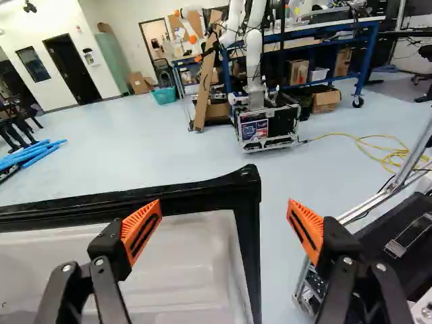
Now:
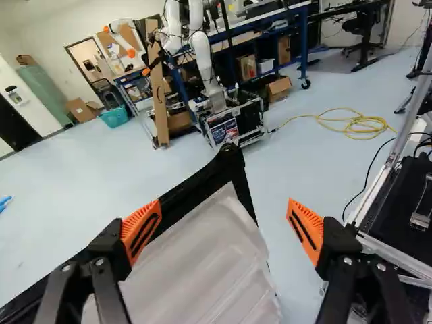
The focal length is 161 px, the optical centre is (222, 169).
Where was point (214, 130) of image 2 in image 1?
[244, 126]
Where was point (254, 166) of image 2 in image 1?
[274, 169]
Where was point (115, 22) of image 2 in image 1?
[186, 8]
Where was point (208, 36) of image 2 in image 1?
[265, 35]
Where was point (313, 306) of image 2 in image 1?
[281, 308]
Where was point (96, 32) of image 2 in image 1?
[168, 14]
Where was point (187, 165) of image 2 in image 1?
[212, 153]
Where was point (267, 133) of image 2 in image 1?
[298, 142]
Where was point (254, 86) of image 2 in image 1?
[299, 93]
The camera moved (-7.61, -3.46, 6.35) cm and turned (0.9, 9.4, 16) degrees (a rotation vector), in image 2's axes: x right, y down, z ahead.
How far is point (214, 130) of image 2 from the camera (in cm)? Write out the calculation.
In image 1: (244, 126)
Lens distortion: small
With the camera's turn undone = (244, 126) rotated by (-0.9, -9.4, -16) degrees = (206, 128)
Parallax in x = 206 - 214 = -8 px, too small to triangulate
Depth by eye: about 140.9 cm
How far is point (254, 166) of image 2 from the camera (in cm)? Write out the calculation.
In image 1: (274, 169)
Lens distortion: small
With the camera's turn undone = (274, 169) rotated by (-0.9, -9.4, -16) degrees = (245, 161)
Parallax in x = 245 - 254 = -9 px, too small to triangulate
Depth by eye: about 141.4 cm
